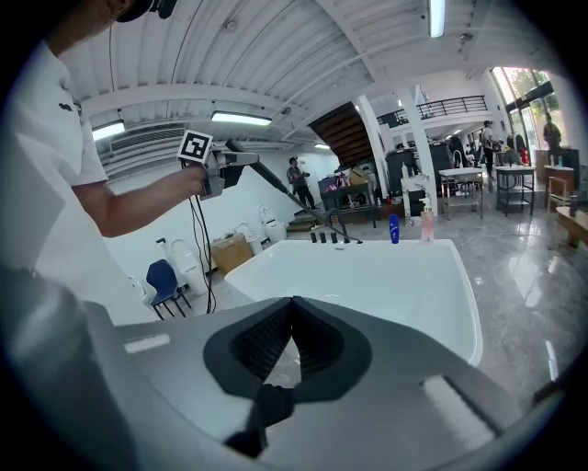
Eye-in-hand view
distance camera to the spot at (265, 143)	3237 mm
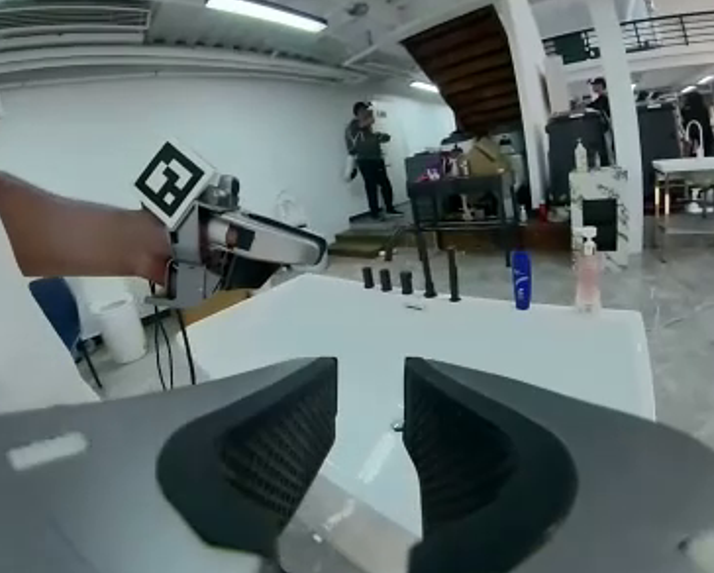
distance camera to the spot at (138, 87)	2139 mm
